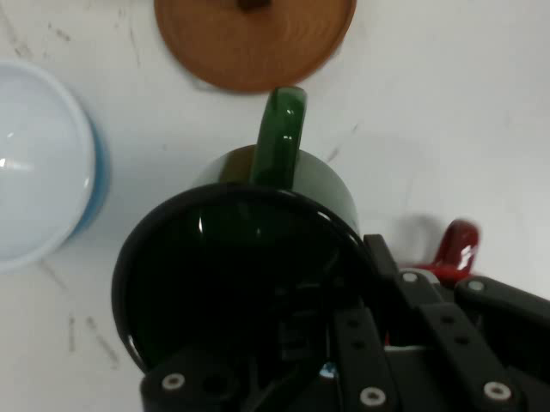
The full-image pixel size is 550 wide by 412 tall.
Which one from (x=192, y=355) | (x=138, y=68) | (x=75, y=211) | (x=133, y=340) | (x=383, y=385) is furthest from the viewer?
(x=138, y=68)

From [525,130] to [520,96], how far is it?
0.025 meters

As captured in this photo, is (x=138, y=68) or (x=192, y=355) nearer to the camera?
(x=192, y=355)

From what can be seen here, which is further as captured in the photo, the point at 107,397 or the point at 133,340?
the point at 107,397

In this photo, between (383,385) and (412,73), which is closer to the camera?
(383,385)

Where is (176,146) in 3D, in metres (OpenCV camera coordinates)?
(-0.078, -0.047, 0.410)

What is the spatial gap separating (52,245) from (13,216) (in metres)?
0.069

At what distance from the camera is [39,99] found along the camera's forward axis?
0.401 meters

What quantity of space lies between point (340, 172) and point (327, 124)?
38mm

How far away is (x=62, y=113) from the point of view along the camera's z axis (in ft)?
1.316

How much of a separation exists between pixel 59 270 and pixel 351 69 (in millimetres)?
279

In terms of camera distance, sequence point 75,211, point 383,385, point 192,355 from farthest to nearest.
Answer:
point 75,211, point 192,355, point 383,385

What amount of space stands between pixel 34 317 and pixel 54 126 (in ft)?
0.503

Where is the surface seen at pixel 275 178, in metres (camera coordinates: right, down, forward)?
(0.000, -0.008, 0.160)

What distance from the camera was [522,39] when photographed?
380 millimetres

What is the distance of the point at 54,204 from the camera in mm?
403

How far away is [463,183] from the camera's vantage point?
1.238 ft

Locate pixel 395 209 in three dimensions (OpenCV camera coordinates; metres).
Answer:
(0.088, 0.003, 0.383)

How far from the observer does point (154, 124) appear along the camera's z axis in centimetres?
41.2

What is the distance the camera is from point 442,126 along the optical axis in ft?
1.253

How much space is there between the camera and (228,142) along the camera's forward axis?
1.326 feet

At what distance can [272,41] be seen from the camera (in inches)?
15.25

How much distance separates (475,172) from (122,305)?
0.945 ft
